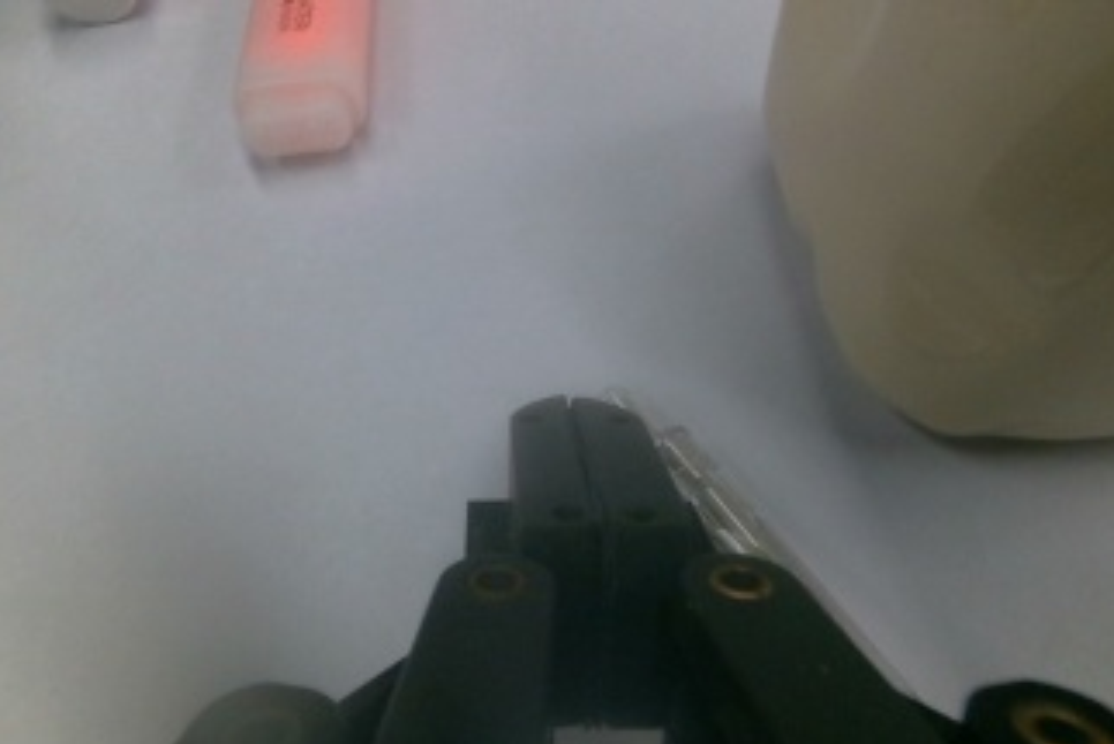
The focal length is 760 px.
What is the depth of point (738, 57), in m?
0.15
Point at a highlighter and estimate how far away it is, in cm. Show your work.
Pixel: (306, 67)
Edges: (240, 79), (368, 79)
Size in the image = 368 − 240 = 128 px
Real size ≈ 2.5 cm
Depth = focal length × real size / size in the image = 760 × 2.5 / 128 = 14.8 cm
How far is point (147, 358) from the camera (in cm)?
13.3
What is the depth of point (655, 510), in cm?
7.7
